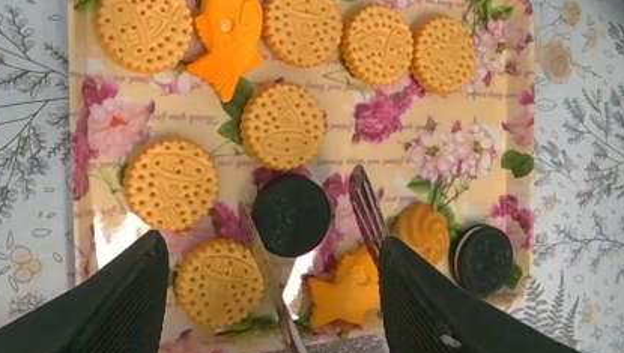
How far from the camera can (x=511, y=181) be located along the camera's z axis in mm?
447

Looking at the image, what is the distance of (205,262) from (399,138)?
0.144 m

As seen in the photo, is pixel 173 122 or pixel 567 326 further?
pixel 567 326

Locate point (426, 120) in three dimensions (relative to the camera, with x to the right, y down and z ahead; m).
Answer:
(0.071, -0.035, 0.412)

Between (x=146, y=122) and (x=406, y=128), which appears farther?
(x=406, y=128)

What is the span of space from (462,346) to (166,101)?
273mm

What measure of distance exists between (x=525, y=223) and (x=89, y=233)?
284 mm

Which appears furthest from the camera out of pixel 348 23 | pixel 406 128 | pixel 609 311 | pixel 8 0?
pixel 609 311

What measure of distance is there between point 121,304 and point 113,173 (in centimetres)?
23.0

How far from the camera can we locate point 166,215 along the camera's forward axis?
327 millimetres

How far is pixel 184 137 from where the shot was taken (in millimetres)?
339

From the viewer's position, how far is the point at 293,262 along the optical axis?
0.375 meters

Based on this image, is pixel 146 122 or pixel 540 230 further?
pixel 540 230

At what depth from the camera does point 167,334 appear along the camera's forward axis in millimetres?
344

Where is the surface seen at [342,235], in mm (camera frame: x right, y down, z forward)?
(17, 35, 388)

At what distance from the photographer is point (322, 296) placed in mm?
376

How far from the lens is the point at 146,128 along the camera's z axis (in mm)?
330

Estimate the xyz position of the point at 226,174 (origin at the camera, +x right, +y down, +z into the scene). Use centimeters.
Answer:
(-4.7, -0.1, 35.1)

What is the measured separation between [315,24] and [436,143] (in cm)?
11.6

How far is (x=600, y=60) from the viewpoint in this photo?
48.9 centimetres

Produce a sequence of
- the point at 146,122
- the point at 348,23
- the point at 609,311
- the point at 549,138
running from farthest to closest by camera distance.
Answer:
the point at 609,311
the point at 549,138
the point at 348,23
the point at 146,122

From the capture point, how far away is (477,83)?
0.431 metres

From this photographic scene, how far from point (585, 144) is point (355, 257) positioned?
21.8 cm
